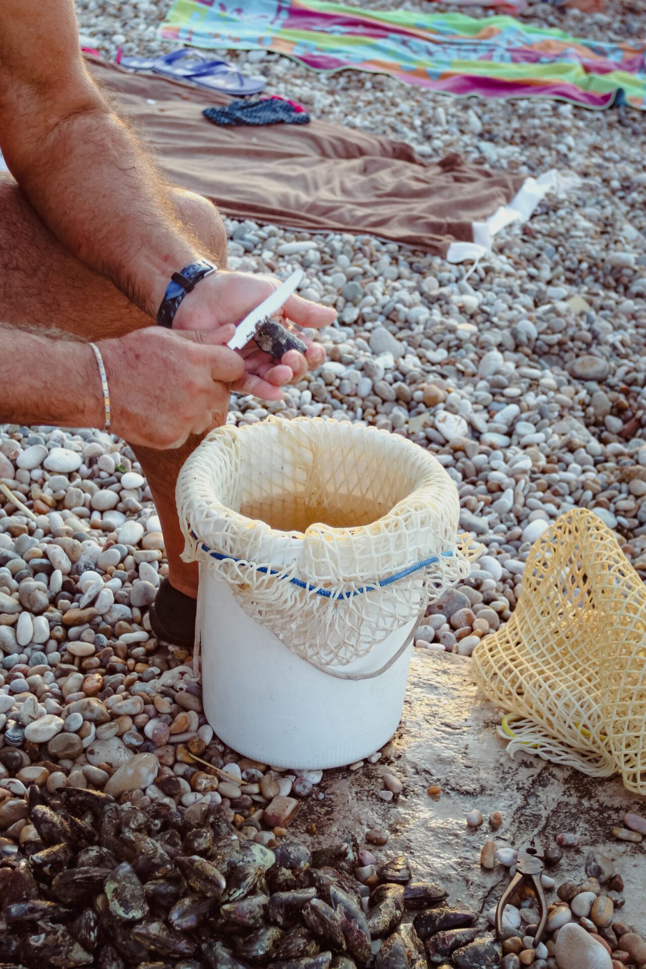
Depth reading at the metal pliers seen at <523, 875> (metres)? 1.058
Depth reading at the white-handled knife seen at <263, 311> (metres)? 1.121
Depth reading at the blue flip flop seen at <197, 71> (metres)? 2.619
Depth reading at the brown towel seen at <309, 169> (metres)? 2.276
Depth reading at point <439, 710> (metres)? 1.214
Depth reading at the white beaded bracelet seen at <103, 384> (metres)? 1.026
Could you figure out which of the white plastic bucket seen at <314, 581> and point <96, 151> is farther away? point <96, 151>
